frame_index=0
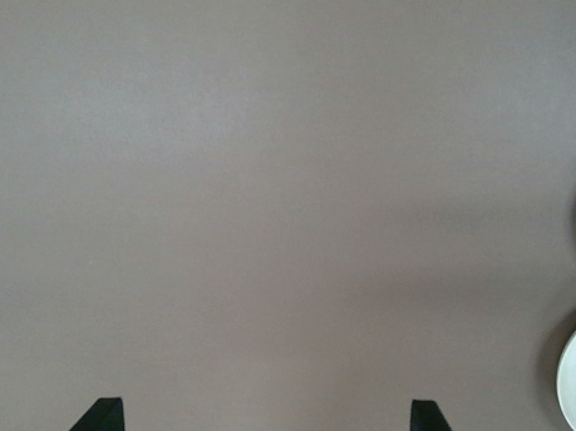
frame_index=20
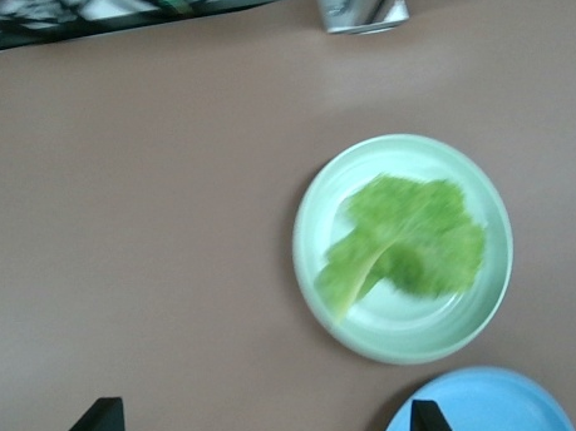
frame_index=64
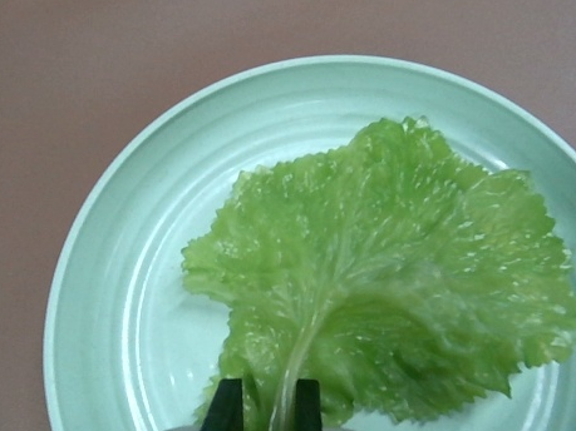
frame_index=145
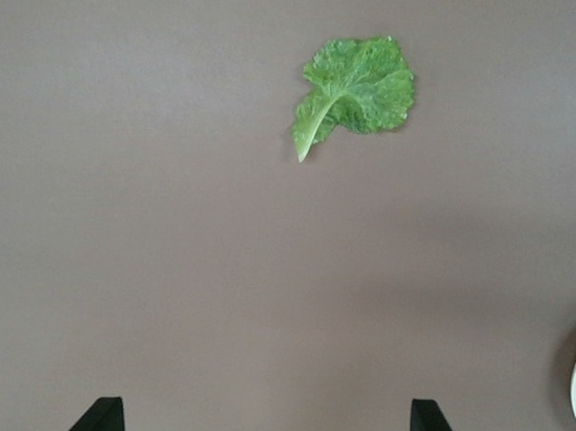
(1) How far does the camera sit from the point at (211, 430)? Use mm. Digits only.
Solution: 670
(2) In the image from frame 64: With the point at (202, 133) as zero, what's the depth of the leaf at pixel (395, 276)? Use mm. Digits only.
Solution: -37
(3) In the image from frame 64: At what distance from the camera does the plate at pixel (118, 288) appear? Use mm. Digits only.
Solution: 172
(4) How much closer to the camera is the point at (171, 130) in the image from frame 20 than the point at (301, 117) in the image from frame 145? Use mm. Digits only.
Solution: 157
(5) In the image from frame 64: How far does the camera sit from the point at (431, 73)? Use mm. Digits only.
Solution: 198
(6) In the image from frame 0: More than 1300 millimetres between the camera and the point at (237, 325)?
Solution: no
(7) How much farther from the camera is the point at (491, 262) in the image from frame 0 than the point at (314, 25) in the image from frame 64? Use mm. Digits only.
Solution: 375
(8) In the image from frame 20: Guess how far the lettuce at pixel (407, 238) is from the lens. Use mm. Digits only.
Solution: 425
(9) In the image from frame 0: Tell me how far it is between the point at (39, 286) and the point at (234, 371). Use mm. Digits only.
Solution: 283
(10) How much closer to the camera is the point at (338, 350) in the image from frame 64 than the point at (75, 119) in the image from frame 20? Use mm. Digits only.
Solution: 269
